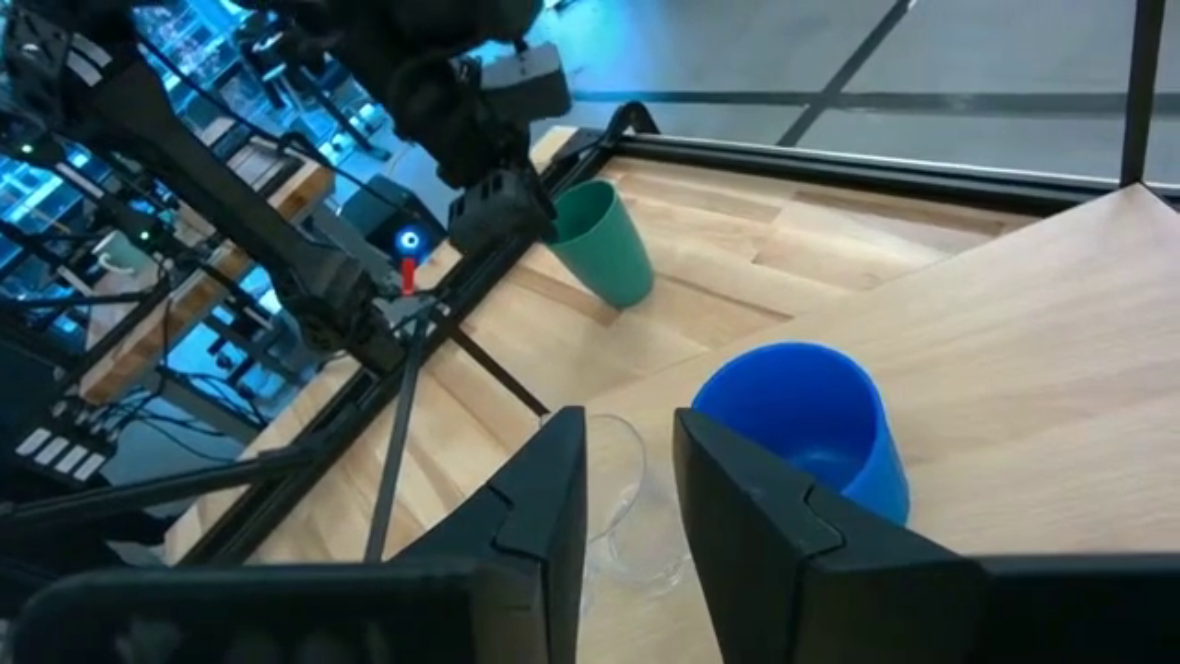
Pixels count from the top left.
Would the dark green cup located at 600,249 go between two walls 10 centimetres apart? Yes or no?

Yes.

How far from the dark green cup located at 600,249 is the blue mug located at 793,395?

About 25.0 centimetres.

What's the distance from my viewpoint to the blue mug located at 793,395?

About 29.4 centimetres.

Sanity check: how long is the dark green cup located at 600,249 really?

About 11.8 centimetres.

Work out how far the dark green cup located at 600,249 is from the camera's viewpoint.

About 50.4 centimetres.

